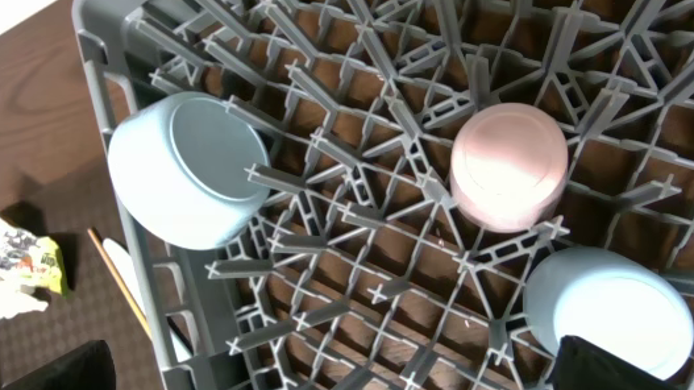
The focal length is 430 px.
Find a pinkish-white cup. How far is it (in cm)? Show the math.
Pixel: (508, 149)
Edges: (451, 167), (566, 167)
Span in pixels = 566 - 451 = 115 px
Physical span ~ 5.7 cm
Depth = focal length * physical span / span in pixels = 430 * 5.7 / 115 = 21.3 cm
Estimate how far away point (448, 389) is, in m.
0.322
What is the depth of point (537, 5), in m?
0.317
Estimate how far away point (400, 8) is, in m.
0.343
